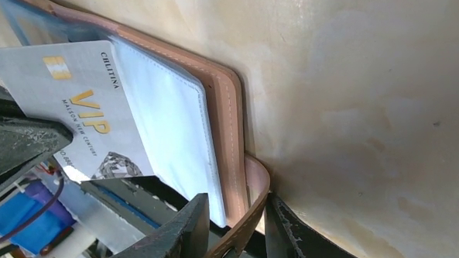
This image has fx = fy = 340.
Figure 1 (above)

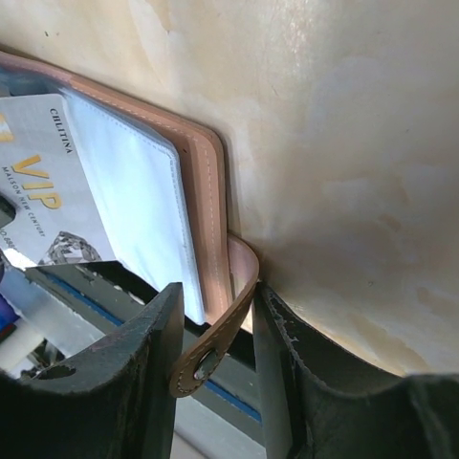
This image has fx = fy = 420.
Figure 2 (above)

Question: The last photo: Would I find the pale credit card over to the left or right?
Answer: Left

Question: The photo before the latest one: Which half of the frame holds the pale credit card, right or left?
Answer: Left

